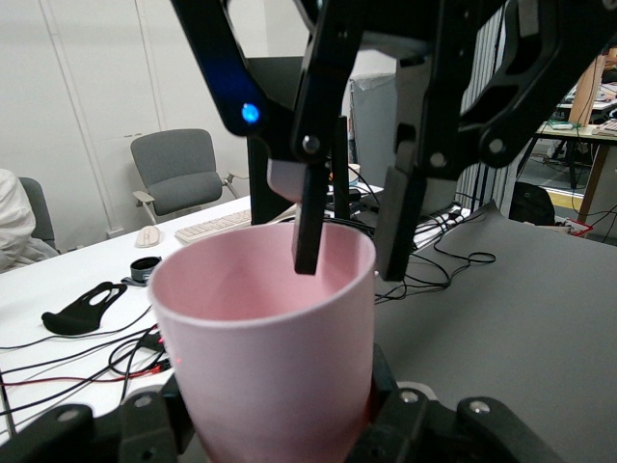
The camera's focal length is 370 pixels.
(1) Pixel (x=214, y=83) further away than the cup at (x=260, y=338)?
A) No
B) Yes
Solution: B)
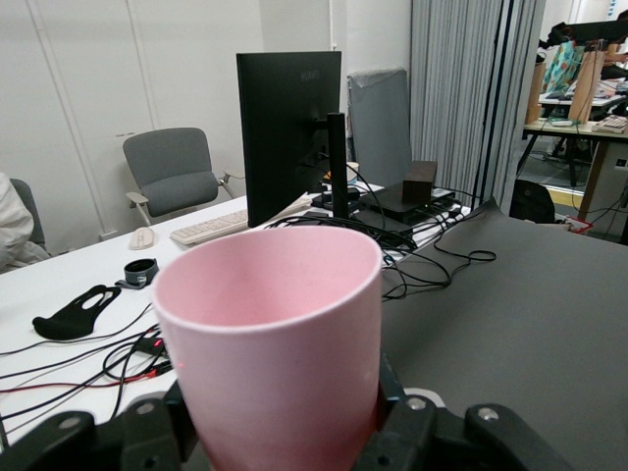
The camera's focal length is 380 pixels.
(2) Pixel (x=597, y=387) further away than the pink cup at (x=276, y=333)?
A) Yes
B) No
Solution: A)
